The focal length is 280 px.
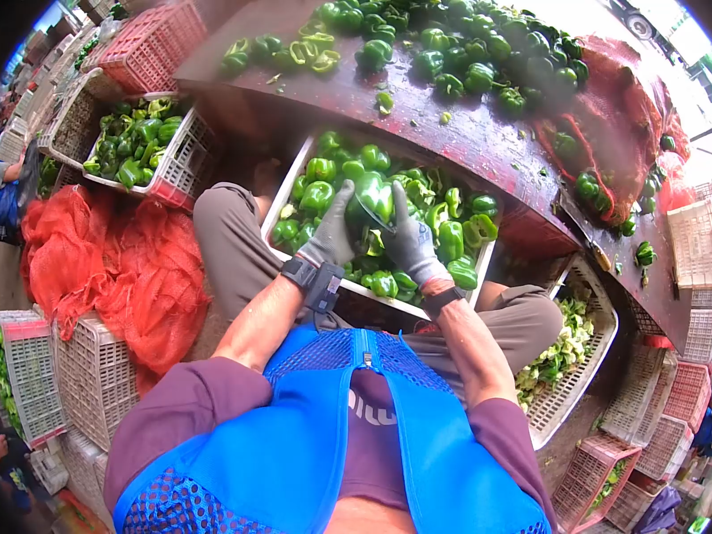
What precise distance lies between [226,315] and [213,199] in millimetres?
216

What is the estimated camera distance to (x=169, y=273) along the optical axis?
787mm

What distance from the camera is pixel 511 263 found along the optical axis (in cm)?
84.2

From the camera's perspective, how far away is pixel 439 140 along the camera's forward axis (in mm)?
553

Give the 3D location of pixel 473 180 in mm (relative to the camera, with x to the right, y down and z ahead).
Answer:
(275, -208, 585)

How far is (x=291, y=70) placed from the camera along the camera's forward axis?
1.837ft

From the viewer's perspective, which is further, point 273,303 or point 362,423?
point 273,303

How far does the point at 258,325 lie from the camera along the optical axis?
35.1 centimetres

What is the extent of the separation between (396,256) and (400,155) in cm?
30.9

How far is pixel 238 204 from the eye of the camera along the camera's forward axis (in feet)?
1.614

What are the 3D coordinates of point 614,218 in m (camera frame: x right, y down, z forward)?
(0.721, -0.155, 0.502)

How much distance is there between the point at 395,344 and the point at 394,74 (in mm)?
645

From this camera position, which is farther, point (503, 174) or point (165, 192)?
point (165, 192)

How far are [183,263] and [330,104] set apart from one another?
695 mm

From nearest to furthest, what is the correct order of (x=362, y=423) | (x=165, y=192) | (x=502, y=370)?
(x=362, y=423), (x=502, y=370), (x=165, y=192)

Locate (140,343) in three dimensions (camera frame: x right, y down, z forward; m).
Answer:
(-0.658, 0.218, 0.616)

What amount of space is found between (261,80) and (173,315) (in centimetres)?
76.0

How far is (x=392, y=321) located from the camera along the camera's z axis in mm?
879

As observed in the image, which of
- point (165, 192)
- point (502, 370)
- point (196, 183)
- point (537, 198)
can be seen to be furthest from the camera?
point (196, 183)

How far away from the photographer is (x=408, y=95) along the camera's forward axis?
22.44 inches

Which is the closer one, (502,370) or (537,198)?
(502,370)

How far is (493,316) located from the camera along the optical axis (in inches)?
20.03

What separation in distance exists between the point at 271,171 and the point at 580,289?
1115 millimetres
